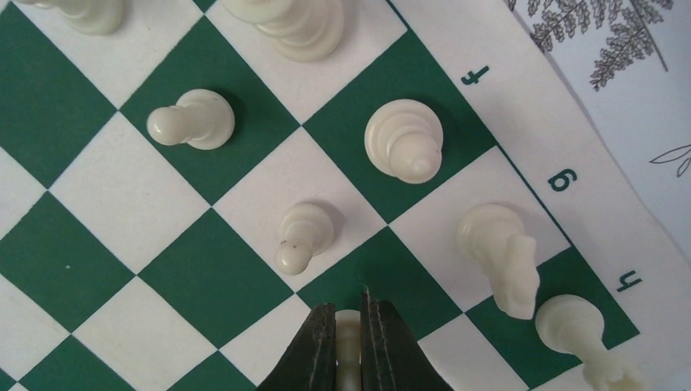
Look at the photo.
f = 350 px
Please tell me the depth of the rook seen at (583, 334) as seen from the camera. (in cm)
Maybe 9.3 centimetres.
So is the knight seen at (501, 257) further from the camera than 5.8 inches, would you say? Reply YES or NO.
NO
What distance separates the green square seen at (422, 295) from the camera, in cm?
Estimated at 10.7 centimetres.
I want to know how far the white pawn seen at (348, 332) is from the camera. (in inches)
3.6 inches or so.
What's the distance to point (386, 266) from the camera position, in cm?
Approximately 10.5 centimetres.
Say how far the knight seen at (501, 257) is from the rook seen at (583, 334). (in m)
Looks like 0.040 metres.
